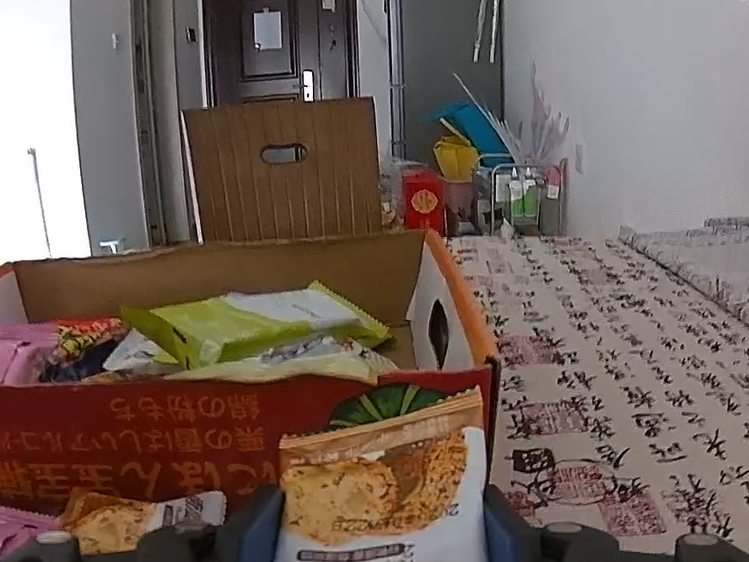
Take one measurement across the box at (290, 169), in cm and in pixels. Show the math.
Actual size ≈ 37.9 cm
Opposite edges: (192, 176), (378, 164)
Apparent size = √((378 - 192)² + (176 - 164)²) = 186 px
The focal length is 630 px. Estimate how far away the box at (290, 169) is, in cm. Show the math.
Depth = focal length · actual size / apparent size = 630 · 37.9 / 186 = 128.4 cm
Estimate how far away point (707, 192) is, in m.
1.09
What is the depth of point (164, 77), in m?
3.68
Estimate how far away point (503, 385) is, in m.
0.37
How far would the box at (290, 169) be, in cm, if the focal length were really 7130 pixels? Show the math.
Depth = focal length · actual size / apparent size = 7130 · 37.9 / 186 = 1452.8 cm
